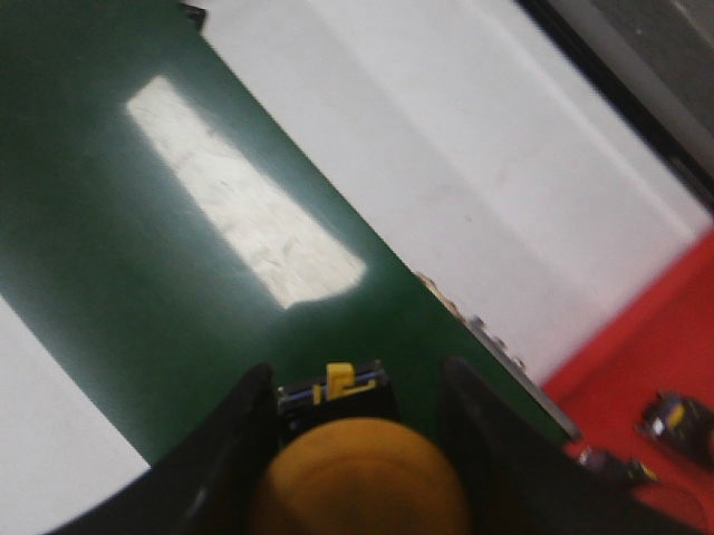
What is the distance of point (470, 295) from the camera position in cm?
32.8

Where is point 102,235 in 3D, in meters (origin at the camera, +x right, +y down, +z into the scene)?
(-0.117, -0.009, 0.257)

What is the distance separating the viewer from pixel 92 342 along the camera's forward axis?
25.3 cm

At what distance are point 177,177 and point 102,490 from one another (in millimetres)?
186

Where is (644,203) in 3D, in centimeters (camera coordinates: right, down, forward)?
(17.8, -3.1, 33.8)

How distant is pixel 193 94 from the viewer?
0.264m

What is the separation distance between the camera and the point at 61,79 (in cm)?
26.4

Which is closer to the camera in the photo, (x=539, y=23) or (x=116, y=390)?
(x=116, y=390)

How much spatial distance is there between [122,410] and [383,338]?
0.404ft

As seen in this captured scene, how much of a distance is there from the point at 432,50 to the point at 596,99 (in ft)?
0.347

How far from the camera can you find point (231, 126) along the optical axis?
0.865ft

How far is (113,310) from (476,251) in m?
0.202

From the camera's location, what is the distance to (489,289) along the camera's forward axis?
32.9 cm

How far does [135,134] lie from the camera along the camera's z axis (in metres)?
0.262

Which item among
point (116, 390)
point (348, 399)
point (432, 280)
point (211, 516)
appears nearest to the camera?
point (211, 516)

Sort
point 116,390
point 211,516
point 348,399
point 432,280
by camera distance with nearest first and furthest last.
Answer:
1. point 211,516
2. point 348,399
3. point 116,390
4. point 432,280

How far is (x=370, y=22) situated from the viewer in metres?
0.341

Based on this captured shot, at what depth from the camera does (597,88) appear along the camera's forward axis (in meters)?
0.343

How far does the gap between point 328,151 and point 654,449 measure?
259 millimetres

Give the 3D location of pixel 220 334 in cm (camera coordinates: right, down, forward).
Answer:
(-6.2, 3.7, 25.6)

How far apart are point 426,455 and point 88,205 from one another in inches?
8.72

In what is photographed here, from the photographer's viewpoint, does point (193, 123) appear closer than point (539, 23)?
Yes

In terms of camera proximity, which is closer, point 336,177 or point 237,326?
point 237,326
